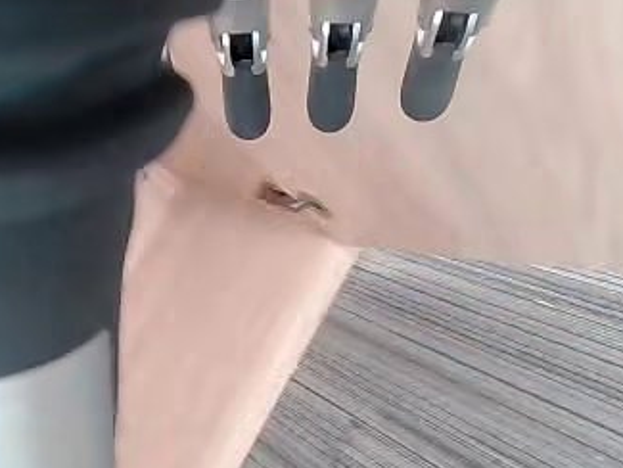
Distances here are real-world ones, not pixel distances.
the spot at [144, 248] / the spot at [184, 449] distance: 26.9 cm
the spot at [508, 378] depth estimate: 62.8 cm
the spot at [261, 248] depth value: 69.7 cm
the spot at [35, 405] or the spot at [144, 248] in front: The spot at [35, 405]
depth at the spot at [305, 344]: 67.2 cm
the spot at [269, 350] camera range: 65.6 cm
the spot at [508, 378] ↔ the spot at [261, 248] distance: 28.8 cm
